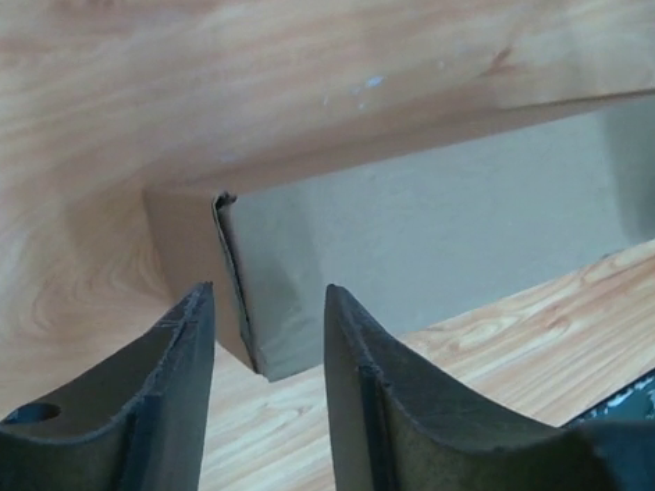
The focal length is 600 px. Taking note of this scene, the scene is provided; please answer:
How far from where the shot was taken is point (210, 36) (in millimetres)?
236

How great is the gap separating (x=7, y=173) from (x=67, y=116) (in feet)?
0.098

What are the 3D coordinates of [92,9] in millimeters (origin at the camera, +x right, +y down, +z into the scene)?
(-88, -88, 214)

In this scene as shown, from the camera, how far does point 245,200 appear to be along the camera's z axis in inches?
6.01

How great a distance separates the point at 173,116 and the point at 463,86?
144 mm

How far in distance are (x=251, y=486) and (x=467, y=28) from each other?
0.773 feet

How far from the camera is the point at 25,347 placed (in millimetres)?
215

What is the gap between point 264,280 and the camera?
6.16 inches

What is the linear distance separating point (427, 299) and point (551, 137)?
69 millimetres

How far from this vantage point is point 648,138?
22.1 centimetres

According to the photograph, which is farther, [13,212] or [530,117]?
[530,117]

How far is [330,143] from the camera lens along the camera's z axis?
266mm

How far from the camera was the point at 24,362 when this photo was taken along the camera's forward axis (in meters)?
0.215

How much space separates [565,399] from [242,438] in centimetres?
19.1

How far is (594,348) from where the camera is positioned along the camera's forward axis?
0.356 meters

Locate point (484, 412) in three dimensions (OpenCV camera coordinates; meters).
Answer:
(0.020, 0.021, 0.078)

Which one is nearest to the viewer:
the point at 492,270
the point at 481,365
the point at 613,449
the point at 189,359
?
the point at 613,449

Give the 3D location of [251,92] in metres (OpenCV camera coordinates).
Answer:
(-0.032, -0.064, 0.246)

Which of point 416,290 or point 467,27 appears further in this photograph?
point 467,27

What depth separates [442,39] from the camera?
0.288m

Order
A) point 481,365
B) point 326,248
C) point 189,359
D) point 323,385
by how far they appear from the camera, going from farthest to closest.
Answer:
1. point 481,365
2. point 323,385
3. point 326,248
4. point 189,359

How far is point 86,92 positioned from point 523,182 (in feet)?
0.516

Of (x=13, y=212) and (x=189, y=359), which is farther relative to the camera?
(x=13, y=212)
